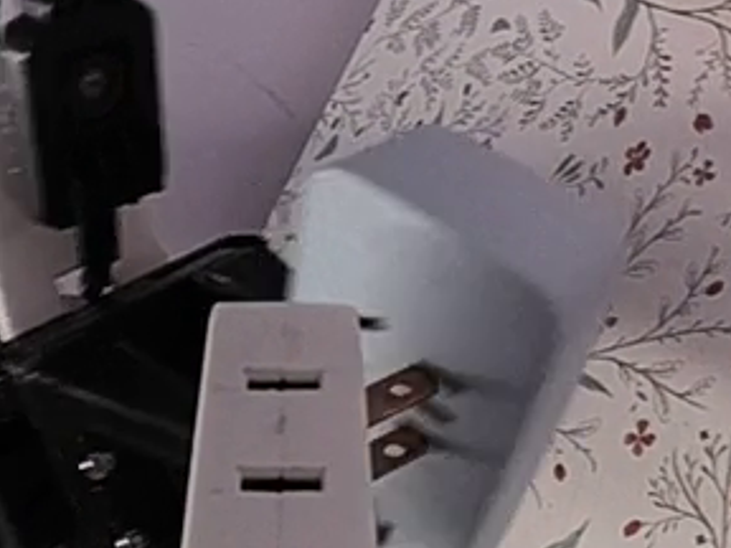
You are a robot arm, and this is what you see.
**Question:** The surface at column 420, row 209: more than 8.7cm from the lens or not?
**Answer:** Yes.

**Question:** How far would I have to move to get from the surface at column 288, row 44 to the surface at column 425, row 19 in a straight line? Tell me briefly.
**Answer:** They're about 17.4cm apart.

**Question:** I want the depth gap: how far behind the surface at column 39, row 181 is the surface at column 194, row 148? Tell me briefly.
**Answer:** Depth difference is 57.6cm.

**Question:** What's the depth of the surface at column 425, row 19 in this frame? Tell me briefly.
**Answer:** 64.3cm from the camera.

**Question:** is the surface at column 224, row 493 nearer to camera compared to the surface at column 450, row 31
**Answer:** Yes.

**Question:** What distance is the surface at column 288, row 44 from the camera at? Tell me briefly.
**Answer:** The surface at column 288, row 44 sits about 77.1cm away.

